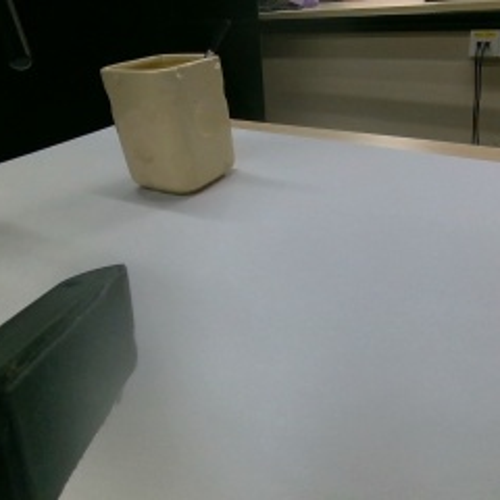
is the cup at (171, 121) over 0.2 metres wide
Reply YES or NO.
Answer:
NO
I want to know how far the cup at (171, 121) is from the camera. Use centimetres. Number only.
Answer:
36.9
